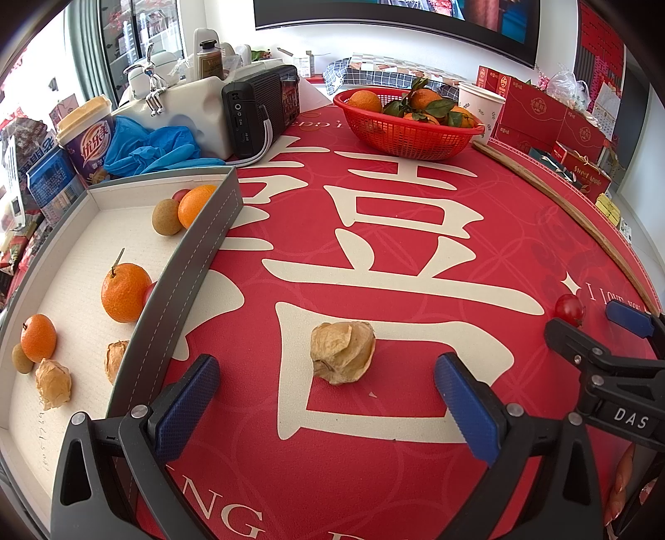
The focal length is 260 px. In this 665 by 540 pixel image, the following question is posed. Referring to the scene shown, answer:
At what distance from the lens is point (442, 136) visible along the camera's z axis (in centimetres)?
18.9

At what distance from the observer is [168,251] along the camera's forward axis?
159 mm

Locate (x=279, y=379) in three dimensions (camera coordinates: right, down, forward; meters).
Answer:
(-0.022, 0.045, 0.112)

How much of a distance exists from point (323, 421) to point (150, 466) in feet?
0.248

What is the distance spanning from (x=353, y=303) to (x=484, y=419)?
3.51 inches

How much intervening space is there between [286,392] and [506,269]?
6.40 inches

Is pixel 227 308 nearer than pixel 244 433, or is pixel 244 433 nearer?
pixel 244 433

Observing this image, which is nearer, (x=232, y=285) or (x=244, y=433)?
(x=244, y=433)

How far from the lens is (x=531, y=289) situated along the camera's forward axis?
5.37 inches

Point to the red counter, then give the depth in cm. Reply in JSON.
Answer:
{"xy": [416, 233], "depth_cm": 16.7}

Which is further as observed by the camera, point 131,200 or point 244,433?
point 131,200

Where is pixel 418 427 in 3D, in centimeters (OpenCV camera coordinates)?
(4.1, 6.4, 9.6)

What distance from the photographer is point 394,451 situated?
0.091 meters

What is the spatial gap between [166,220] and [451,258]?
0.199 m

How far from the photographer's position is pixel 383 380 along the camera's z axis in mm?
111

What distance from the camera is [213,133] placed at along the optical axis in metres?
0.208

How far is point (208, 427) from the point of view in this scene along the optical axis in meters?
0.097

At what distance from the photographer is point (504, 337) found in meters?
0.118
